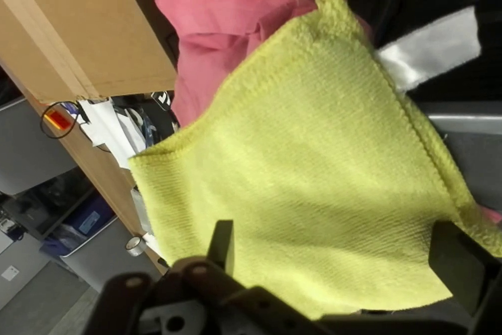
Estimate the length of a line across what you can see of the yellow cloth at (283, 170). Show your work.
Physical size ≈ 13.5 cm
Opposite edges: (224, 81), (376, 309)
Size in the image = √((376 - 224)² + (309 - 81)²) = 274 px
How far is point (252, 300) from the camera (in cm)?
9.2
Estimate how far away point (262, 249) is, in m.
0.18
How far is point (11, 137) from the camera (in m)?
1.42
